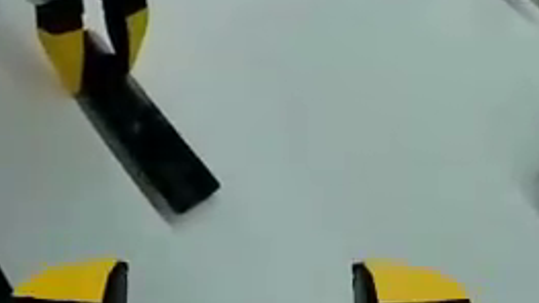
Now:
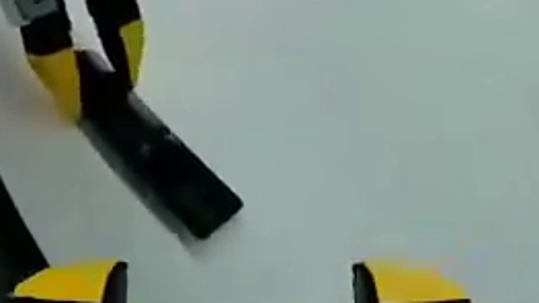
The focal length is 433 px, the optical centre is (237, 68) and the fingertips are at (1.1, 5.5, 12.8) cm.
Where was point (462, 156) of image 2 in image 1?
[409, 172]
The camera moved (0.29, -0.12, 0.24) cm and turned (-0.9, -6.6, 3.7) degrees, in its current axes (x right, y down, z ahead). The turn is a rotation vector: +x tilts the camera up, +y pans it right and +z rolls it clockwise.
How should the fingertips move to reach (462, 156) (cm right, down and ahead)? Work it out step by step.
Match in image 1: (409, 172)
Lens distortion: too large to triangulate
Depth by eye ≈ 32.7 cm
Right of the camera ≈ 19.1 cm
Down from the camera ≈ 7.5 cm
Offset = (right, down, depth) - fingertips = (19.1, 7.5, 32.7) - (1.1, 5.5, 12.8) = (18.0, 2.0, 19.9) cm
Would the fingertips close on that exact spot? no
